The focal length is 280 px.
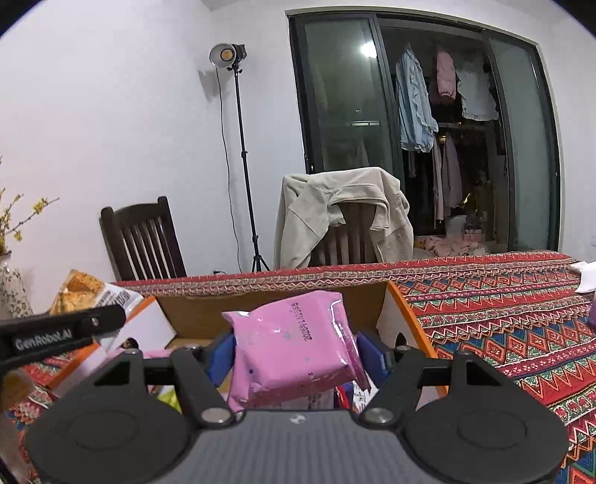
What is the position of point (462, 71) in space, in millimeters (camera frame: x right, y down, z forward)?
(1652, -1995, 1879)

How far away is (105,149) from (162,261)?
510 millimetres

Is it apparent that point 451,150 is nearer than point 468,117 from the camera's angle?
No

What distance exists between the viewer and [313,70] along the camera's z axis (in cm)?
163.4

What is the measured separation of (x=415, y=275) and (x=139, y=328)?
1.584 feet

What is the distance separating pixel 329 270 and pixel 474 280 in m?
0.299

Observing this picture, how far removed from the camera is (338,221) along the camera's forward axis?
1098 millimetres

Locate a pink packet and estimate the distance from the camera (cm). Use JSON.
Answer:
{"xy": [294, 354], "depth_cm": 12.1}

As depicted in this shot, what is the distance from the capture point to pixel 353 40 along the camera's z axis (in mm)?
1508

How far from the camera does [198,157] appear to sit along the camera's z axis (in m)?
1.396

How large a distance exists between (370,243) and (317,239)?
224 mm

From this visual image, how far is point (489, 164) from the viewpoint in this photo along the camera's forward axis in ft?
9.567

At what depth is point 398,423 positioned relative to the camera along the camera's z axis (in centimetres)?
5.3

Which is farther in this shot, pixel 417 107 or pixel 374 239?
pixel 417 107

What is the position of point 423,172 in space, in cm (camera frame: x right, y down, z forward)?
(140.2, -108.5, 275.8)

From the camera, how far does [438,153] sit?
2596 millimetres

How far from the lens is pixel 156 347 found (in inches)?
12.86

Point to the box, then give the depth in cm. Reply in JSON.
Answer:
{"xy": [199, 311], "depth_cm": 35.8}

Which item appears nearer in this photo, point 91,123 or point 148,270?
point 91,123
